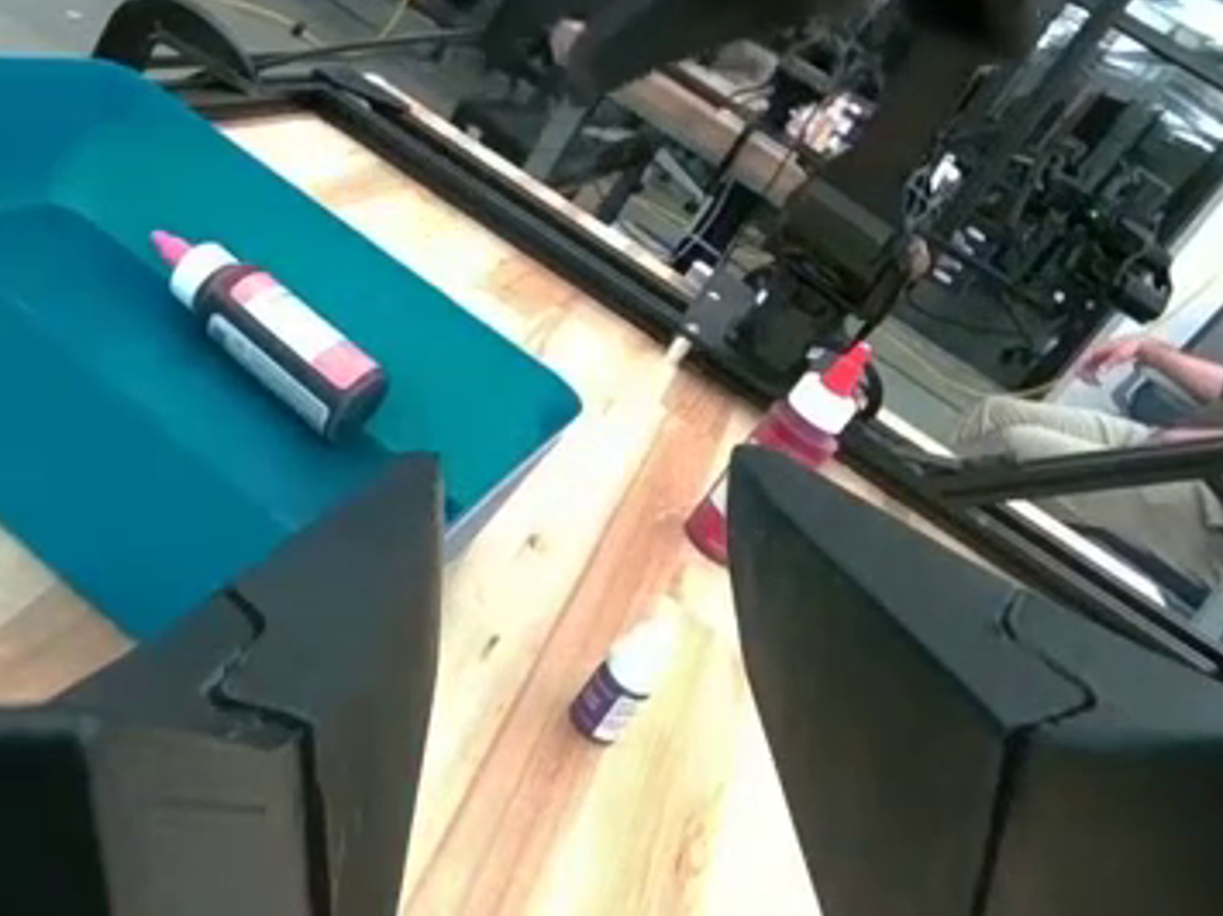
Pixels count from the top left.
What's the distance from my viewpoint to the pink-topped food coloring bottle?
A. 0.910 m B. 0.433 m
B. 0.433 m
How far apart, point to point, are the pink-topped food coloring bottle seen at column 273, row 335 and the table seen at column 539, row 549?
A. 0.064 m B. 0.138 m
B. 0.138 m
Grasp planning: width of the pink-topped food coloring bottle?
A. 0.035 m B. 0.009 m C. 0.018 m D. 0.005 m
A. 0.035 m
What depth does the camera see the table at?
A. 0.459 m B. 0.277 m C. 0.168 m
A. 0.459 m
